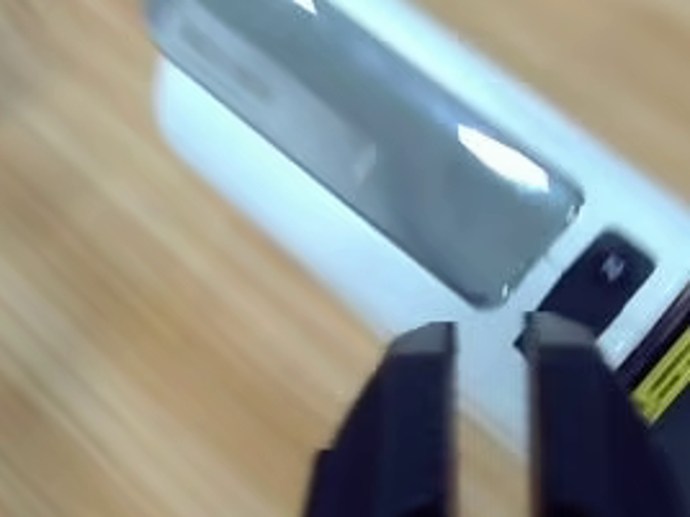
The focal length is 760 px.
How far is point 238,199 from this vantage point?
0.297 meters

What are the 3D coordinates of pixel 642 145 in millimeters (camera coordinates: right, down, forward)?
(175, -68, 444)

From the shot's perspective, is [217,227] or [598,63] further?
[217,227]

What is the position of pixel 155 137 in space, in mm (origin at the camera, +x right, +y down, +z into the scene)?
(-119, -75, 536)

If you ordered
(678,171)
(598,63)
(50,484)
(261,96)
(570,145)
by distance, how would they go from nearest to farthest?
1. (570,145)
2. (261,96)
3. (678,171)
4. (598,63)
5. (50,484)

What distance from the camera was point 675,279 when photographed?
21.6cm

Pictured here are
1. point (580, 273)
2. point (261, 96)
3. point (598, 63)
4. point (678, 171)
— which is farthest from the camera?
point (598, 63)

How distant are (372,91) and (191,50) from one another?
6.7 cm

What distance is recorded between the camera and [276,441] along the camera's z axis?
0.465 meters

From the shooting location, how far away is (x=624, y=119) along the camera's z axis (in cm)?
45.1

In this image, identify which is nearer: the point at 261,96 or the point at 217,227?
the point at 261,96

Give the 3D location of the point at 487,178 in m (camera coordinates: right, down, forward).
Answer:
(0.044, -0.025, 0.240)

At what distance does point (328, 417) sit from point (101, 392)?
0.483ft

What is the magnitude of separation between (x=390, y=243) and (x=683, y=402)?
0.387ft

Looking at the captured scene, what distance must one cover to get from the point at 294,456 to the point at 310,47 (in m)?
0.269

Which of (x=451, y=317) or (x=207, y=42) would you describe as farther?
(x=207, y=42)

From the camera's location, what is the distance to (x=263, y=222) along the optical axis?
0.292m

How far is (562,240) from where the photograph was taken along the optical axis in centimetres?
22.8

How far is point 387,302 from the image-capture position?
0.257 m

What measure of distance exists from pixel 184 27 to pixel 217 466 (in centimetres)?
27.8

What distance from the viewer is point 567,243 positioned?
0.227 meters

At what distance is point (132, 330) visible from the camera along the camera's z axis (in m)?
0.509
